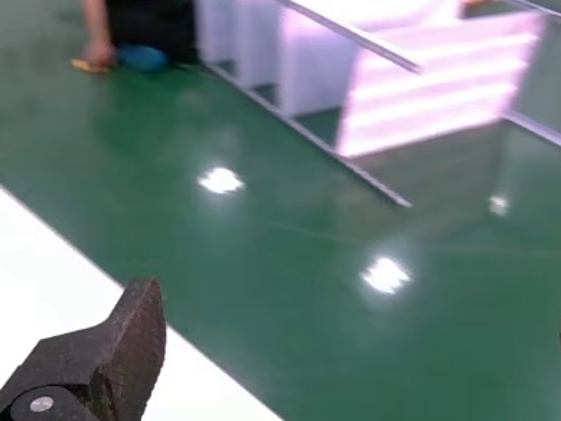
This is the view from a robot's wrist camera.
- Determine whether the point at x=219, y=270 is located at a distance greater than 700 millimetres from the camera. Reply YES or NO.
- YES.
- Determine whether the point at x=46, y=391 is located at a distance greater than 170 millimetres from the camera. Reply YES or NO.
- NO.
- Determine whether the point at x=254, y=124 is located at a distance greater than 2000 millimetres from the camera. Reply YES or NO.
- YES.
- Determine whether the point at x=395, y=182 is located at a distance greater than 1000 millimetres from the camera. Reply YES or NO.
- YES.
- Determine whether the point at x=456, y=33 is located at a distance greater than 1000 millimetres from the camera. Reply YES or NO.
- YES.
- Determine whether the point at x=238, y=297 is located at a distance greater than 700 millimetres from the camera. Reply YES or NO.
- YES.
